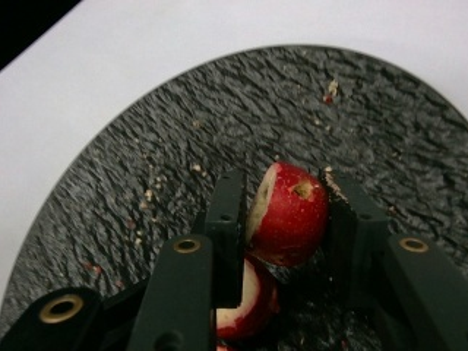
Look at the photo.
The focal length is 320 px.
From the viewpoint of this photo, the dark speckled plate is 16.9 cm away.
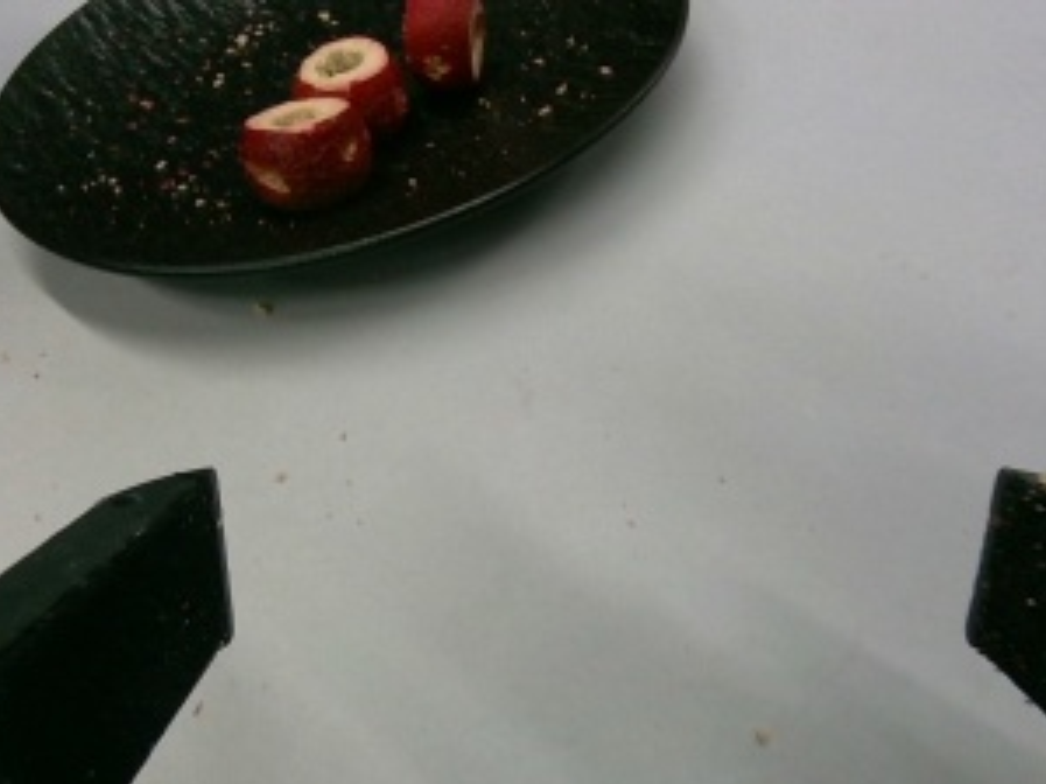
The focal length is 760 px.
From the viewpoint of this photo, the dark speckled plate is 23.6 cm away.
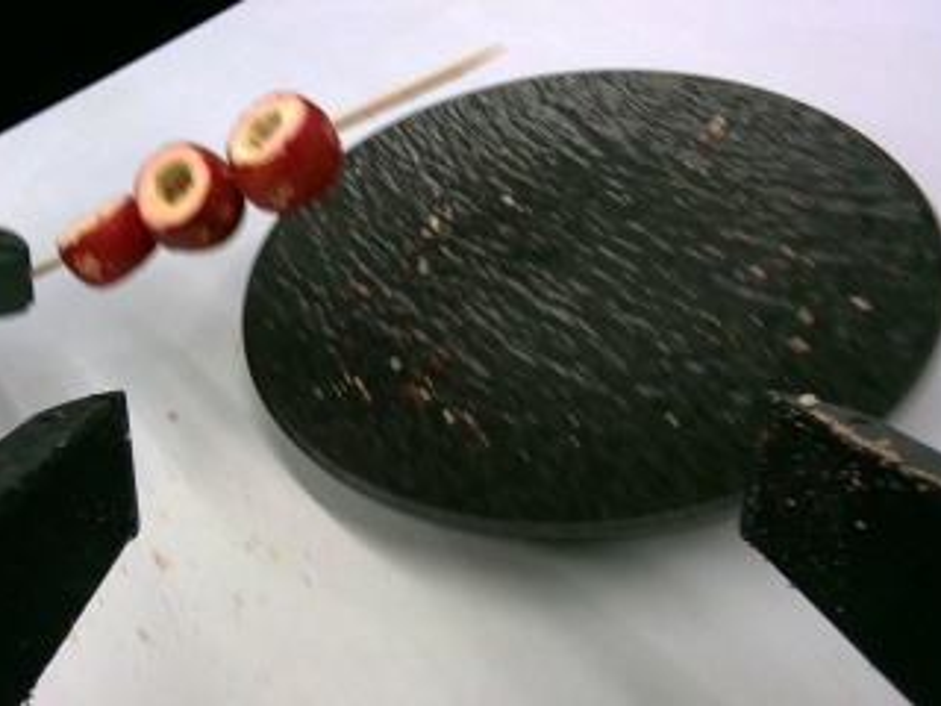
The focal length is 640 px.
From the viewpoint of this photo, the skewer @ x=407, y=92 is 34.2 cm away.
